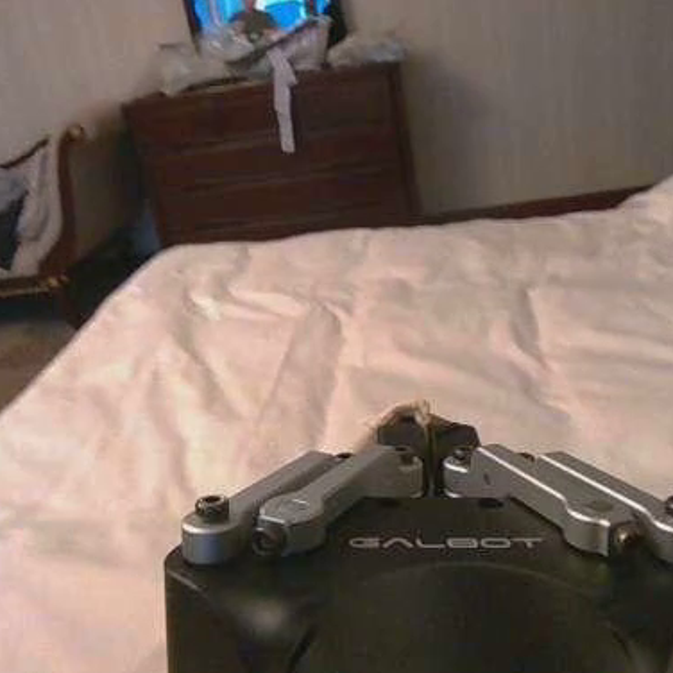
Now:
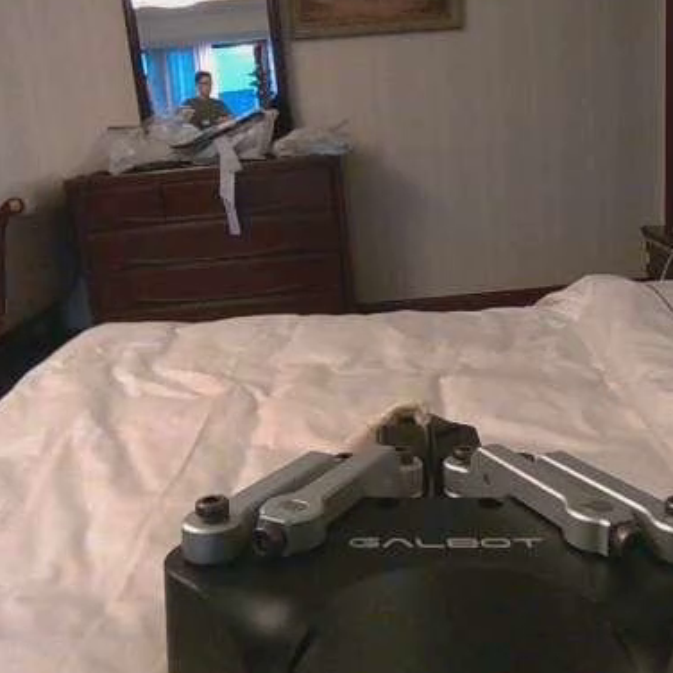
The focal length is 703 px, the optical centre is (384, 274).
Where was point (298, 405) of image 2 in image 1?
[382, 323]
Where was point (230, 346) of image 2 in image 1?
[305, 264]
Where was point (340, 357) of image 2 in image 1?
[420, 271]
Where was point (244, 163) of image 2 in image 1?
[299, 75]
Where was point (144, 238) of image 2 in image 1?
[204, 159]
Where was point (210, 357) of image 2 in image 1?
[286, 276]
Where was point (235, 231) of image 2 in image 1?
[292, 147]
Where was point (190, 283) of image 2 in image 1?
[253, 202]
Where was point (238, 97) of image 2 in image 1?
[283, 8]
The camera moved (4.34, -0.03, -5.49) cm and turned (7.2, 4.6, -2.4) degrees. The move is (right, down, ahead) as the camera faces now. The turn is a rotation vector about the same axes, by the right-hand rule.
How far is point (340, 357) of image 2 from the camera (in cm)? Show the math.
Match in image 1: (420, 271)
Lens distortion: small
Corrected for the turn = (420, 271) rotated by (-7.2, -4.6, 2.4) degrees = (362, 360)
Parallax in x = 362 - 340 = 22 px
Pixels from centre = 362 - 384 = -22 px
Depth = (focal length × move right - pixels from centre × move ahead) / parallax = (703 × 4.34 - (-22) × (-5.49)) / 22 = (3051.02 - 120.78) / 22 = 2930.24 / 22 = 133.2 cm
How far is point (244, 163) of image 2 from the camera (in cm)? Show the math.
Match in image 1: (299, 75)
Lens distortion: small
Corrected for the turn = (299, 75) rotated by (-7.2, -4.6, 2.4) degrees = (251, 161)
Parallax in x = 251 - 244 = 7 px, too small to triangulate
Depth ≈ 297.0 cm
